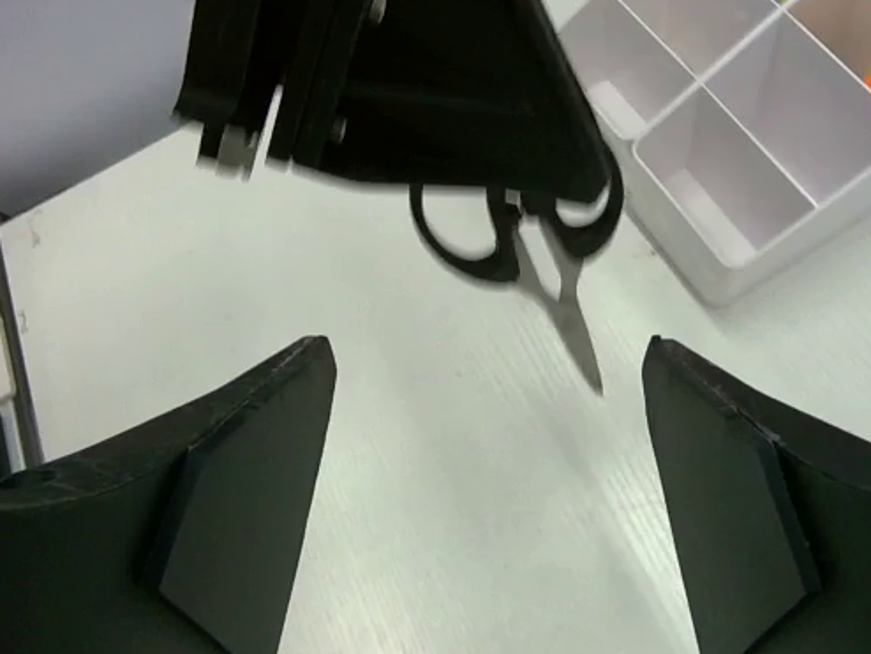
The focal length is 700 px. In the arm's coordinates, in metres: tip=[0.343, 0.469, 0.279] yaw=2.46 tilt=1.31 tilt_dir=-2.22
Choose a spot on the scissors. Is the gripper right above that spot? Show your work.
Scissors: pixel (508, 265)
Spot straight below the gripper: (559, 500)
Offset right in the image ≈ 0.001 m
Offset up in the image ≈ 0.043 m
Image right, in the arm's axes = (cos(yaw), sin(yaw)) = (cos(2.46), sin(2.46)) = (-0.777, 0.630)
Image up, in the arm's axes = (-sin(yaw), cos(yaw)) = (-0.630, -0.777)
Move = offset right × image right + offset up × image up = 0.001 × (-0.777, 0.630) + 0.043 × (-0.630, -0.777) = (-0.028, -0.033) m
Goal = tip + move = (0.343, 0.469) + (-0.028, -0.033) = (0.315, 0.436) m
Distance to move = √((-0.028)² + (-0.033)²) = 0.043 m
Lined up (within 0.02 m)? 0.043 ≥ 0.02, so no
